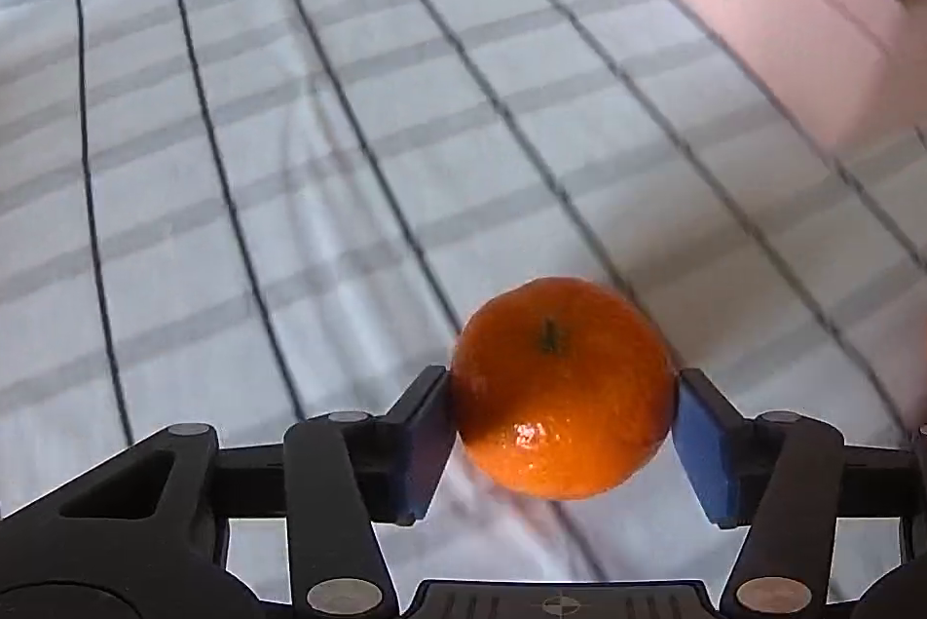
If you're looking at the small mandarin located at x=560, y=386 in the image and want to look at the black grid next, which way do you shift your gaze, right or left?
Left.

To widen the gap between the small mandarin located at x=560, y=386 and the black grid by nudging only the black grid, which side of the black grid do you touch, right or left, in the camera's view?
Right.

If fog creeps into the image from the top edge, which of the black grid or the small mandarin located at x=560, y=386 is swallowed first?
The black grid.

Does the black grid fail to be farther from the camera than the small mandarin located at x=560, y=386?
No.

